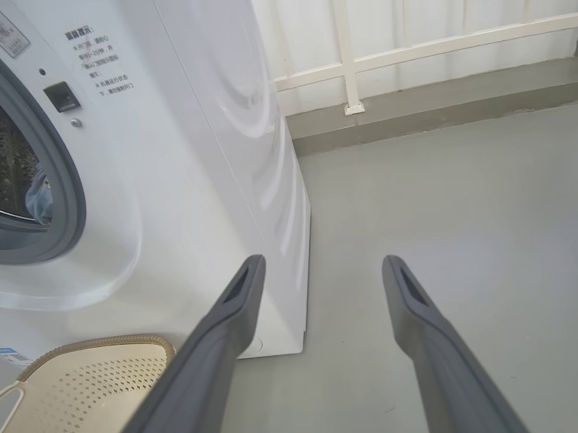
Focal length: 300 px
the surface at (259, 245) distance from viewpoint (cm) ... 37.0
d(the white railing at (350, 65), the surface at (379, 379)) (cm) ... 87.8
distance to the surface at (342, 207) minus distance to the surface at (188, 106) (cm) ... 50.9
